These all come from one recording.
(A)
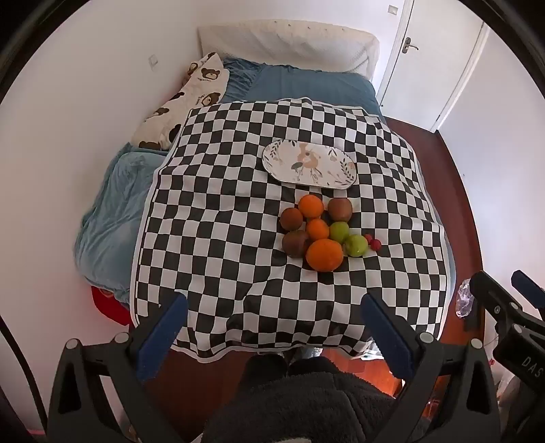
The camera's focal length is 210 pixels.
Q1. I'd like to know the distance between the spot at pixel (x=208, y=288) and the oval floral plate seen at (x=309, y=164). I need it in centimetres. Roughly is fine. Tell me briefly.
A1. Best guess: 43 centimetres.

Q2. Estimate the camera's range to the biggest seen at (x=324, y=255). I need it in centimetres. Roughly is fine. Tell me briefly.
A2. 45 centimetres from the camera.

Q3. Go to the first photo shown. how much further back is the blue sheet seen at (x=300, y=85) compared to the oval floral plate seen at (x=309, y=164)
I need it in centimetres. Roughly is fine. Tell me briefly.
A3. My estimate is 66 centimetres.

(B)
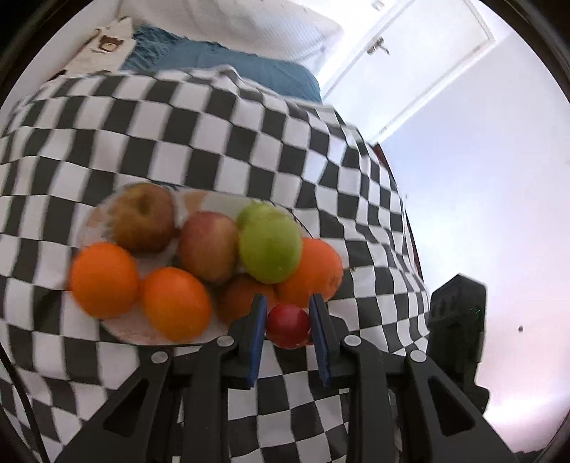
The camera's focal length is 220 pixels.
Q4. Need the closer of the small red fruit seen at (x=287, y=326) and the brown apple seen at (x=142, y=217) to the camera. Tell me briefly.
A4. The small red fruit, I think.

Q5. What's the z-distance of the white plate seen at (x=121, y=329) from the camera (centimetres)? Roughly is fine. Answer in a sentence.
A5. The camera is 13 centimetres from the white plate seen at (x=121, y=329).

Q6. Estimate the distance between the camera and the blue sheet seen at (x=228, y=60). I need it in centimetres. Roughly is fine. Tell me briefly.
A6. Close to 86 centimetres.

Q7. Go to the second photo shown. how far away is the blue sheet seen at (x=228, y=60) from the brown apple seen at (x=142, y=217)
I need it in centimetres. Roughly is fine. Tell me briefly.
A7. About 123 centimetres apart.

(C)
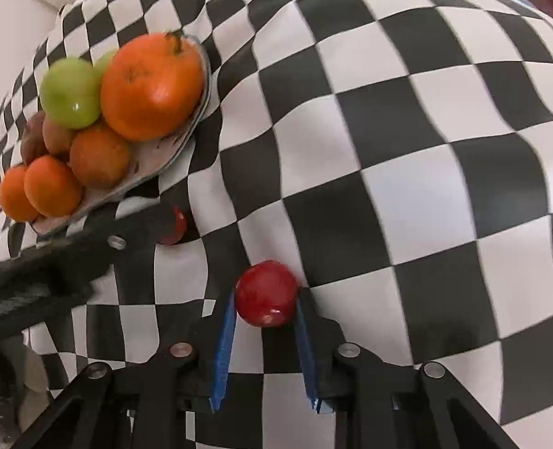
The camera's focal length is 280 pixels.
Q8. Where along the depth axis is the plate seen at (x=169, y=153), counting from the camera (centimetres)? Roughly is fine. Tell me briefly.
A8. It's roughly 19 centimetres from the lens.

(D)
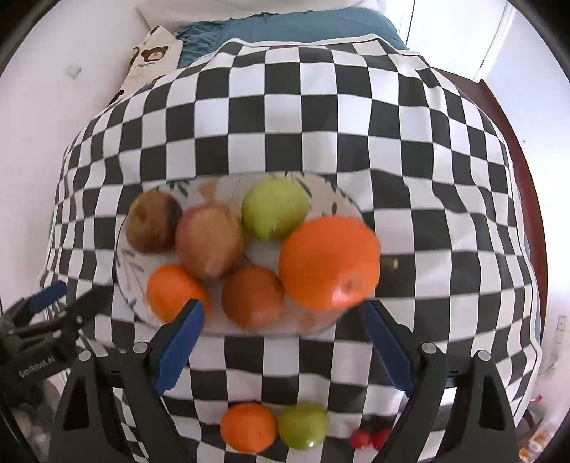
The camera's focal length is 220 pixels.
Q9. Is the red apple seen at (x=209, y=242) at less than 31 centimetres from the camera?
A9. yes

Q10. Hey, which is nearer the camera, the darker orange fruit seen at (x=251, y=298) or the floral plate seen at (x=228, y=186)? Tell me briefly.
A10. Looks like the darker orange fruit.

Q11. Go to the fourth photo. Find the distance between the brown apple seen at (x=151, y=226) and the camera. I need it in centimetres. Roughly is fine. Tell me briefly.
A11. 17 centimetres, roughly.

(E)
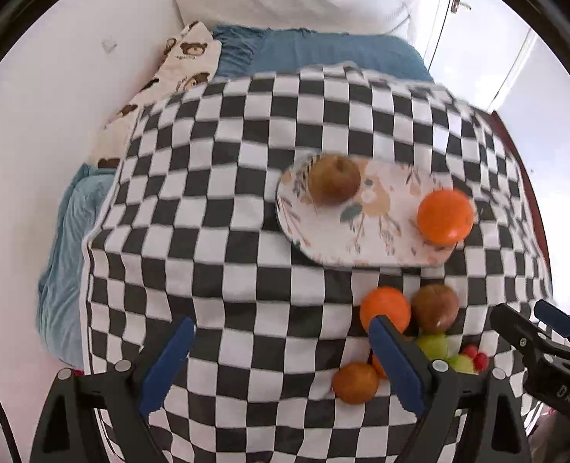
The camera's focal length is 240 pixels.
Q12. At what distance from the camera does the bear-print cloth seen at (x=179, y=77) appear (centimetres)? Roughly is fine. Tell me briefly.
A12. Around 88 centimetres.

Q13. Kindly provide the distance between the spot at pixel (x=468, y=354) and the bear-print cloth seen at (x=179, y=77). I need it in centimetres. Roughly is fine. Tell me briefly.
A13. It comes to 137 centimetres.

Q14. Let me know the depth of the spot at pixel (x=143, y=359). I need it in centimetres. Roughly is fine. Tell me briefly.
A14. 6 centimetres from the camera.

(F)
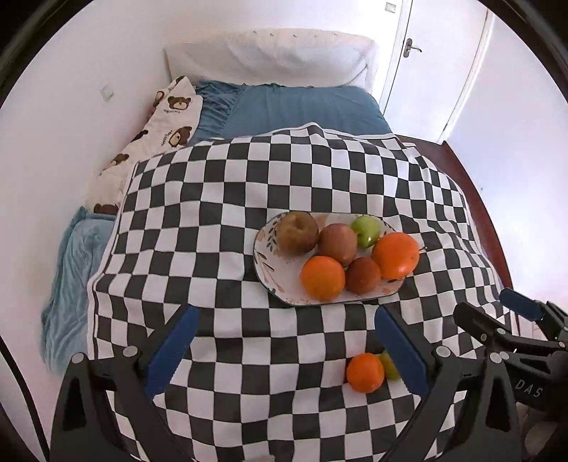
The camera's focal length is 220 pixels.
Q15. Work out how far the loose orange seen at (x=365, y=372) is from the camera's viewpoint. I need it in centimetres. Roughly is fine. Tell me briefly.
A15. Maybe 25 centimetres.

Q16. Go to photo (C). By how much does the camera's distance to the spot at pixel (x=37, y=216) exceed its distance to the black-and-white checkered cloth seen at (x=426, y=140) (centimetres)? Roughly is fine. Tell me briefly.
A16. Depth difference is 12 centimetres.

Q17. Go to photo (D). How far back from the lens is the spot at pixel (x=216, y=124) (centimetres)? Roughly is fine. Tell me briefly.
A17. It's about 20 centimetres away.

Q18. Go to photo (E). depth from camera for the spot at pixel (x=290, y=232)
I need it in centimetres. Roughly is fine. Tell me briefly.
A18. The camera is 27 centimetres from the spot at pixel (x=290, y=232).

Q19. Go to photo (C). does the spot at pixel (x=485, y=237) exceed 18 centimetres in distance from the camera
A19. no

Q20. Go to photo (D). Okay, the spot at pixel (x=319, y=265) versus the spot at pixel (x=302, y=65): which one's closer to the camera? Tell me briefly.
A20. The spot at pixel (x=319, y=265) is the nearer one.

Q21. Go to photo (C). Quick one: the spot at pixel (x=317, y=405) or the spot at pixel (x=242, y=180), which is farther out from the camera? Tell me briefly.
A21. The spot at pixel (x=242, y=180), it's more distant.

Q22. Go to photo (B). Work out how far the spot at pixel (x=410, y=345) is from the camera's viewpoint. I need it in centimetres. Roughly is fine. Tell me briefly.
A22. 28 centimetres or so.

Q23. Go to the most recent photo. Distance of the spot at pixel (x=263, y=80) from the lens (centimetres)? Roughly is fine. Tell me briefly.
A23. Somewhere near 127 centimetres.

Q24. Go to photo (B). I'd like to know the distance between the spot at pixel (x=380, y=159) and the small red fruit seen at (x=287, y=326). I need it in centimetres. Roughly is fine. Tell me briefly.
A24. 242 centimetres or so.

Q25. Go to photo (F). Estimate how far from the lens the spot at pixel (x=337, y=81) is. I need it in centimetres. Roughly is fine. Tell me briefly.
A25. 127 centimetres from the camera.

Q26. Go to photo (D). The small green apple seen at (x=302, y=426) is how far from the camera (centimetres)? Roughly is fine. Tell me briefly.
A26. I'd estimate 16 centimetres.

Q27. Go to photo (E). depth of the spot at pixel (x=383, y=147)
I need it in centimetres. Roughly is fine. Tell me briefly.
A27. 32 centimetres from the camera.

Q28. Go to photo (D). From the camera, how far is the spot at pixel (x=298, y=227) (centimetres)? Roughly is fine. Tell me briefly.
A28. Roughly 17 centimetres.

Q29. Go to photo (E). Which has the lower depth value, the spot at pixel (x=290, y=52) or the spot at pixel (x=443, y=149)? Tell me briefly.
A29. The spot at pixel (x=443, y=149) is closer to the camera.

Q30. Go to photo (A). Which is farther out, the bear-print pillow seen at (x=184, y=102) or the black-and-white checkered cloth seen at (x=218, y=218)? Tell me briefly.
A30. Probably the bear-print pillow.

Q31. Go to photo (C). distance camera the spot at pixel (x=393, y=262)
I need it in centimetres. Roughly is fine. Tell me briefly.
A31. Approximately 11 centimetres.

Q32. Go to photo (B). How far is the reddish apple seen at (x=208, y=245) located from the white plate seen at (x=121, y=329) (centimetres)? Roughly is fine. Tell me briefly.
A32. Straight line: 11 centimetres.

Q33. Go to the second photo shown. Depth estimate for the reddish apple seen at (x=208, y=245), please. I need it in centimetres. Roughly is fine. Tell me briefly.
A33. Around 17 centimetres.

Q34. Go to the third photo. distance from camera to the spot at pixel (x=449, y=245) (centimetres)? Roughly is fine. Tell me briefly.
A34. Roughly 10 centimetres from the viewpoint.

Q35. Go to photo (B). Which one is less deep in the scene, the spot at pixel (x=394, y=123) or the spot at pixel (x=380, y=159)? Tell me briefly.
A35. The spot at pixel (x=394, y=123) sits closer.

